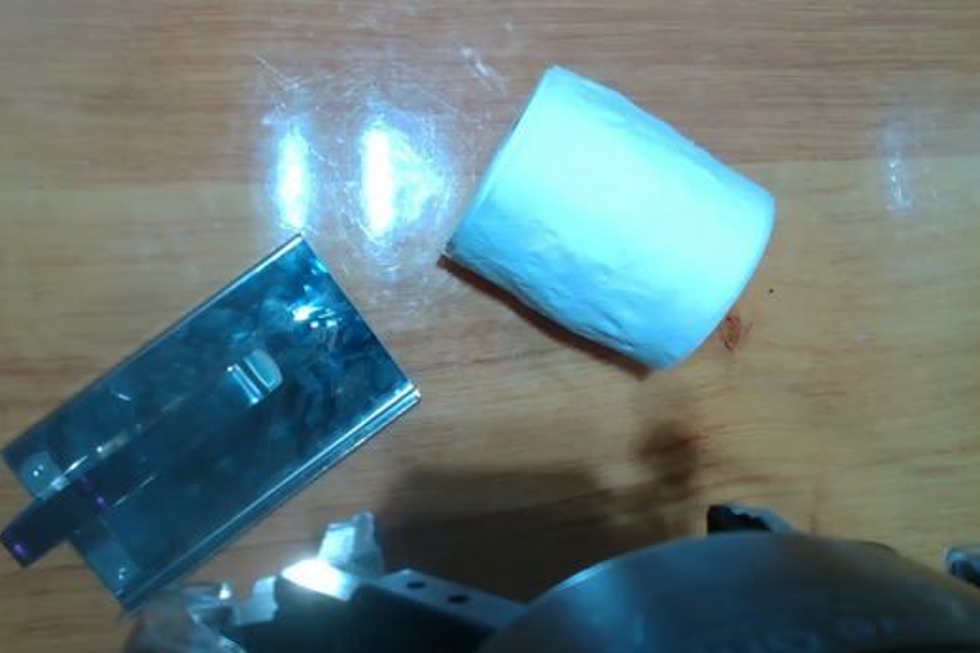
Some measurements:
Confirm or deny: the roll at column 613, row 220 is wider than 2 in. Yes.
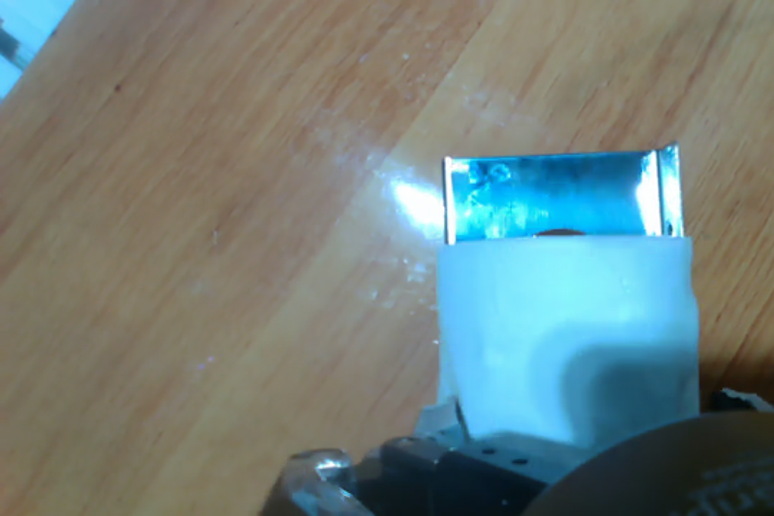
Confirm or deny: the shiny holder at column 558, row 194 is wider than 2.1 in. No.
